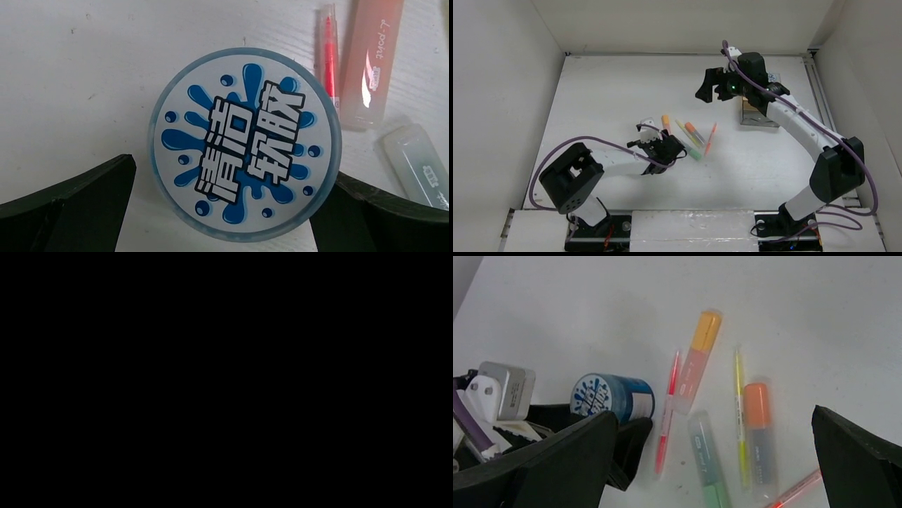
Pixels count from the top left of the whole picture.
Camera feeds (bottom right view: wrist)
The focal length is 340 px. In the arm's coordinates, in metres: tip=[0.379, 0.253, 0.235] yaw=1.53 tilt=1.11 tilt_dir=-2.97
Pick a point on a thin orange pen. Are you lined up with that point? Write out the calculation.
Thin orange pen: pixel (785, 498)
Spot straight below the gripper: (807, 429)
Offset right in the image: about -0.025 m
Offset up in the image: about -0.067 m
Image right, in the arm's axes = (cos(yaw), sin(yaw)) = (cos(1.53), sin(1.53)) = (0.041, 0.999)
Image up, in the arm's axes = (-sin(yaw), cos(yaw)) = (-0.999, 0.041)
Move = offset right * image right + offset up * image up = -0.025 * (0.041, 0.999) + (-0.067) * (-0.999, 0.041) = (0.066, -0.028) m
Target = tip + move = (0.379, 0.253) + (0.066, -0.028) = (0.445, 0.225) m
Length of the move = sqrt(0.066^2 + (-0.028)^2) = 0.072 m
Lined up (within 0.02 m)? 0.072 >= 0.02, so no
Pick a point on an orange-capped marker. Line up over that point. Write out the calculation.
Orange-capped marker: pixel (760, 444)
Spot straight below the gripper: (807, 429)
Offset right in the image: about -0.044 m
Offset up in the image: about -0.014 m
Image right, in the arm's axes = (cos(yaw), sin(yaw)) = (cos(1.53), sin(1.53)) = (0.041, 0.999)
Image up, in the arm's axes = (-sin(yaw), cos(yaw)) = (-0.999, 0.041)
Move = offset right * image right + offset up * image up = -0.044 * (0.041, 0.999) + (-0.014) * (-0.999, 0.041) = (0.012, -0.045) m
Target = tip + move = (0.379, 0.253) + (0.012, -0.045) = (0.391, 0.208) m
Length of the move = sqrt(0.012^2 + (-0.045)^2) = 0.047 m
Lined up before the move (within 0.02 m)? 0.047 >= 0.02, so no
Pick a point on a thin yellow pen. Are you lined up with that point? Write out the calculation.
Thin yellow pen: pixel (741, 422)
Spot straight below the gripper: (807, 429)
Offset right in the image: about -0.067 m
Offset up in the image: about 0.008 m
Image right, in the arm's axes = (cos(yaw), sin(yaw)) = (cos(1.53), sin(1.53)) = (0.041, 0.999)
Image up, in the arm's axes = (-sin(yaw), cos(yaw)) = (-0.999, 0.041)
Move = offset right * image right + offset up * image up = -0.067 * (0.041, 0.999) + 0.008 * (-0.999, 0.041) = (-0.011, -0.067) m
Target = tip + move = (0.379, 0.253) + (-0.011, -0.067) = (0.368, 0.186) m
Length of the move = sqrt((-0.011)^2 + (-0.067)^2) = 0.068 m
Lined up (within 0.02 m)? 0.068 >= 0.02, so no
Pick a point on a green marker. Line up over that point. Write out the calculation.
Green marker: pixel (711, 483)
Spot straight below the gripper: (807, 429)
Offset right in the image: about -0.101 m
Offset up in the image: about -0.053 m
Image right, in the arm's axes = (cos(yaw), sin(yaw)) = (cos(1.53), sin(1.53)) = (0.041, 0.999)
Image up, in the arm's axes = (-sin(yaw), cos(yaw)) = (-0.999, 0.041)
Move = offset right * image right + offset up * image up = -0.101 * (0.041, 0.999) + (-0.053) * (-0.999, 0.041) = (0.049, -0.103) m
Target = tip + move = (0.379, 0.253) + (0.049, -0.103) = (0.428, 0.150) m
Length of the move = sqrt(0.049^2 + (-0.103)^2) = 0.114 m
Lined up before the move (within 0.02 m)? 0.114 >= 0.02, so no
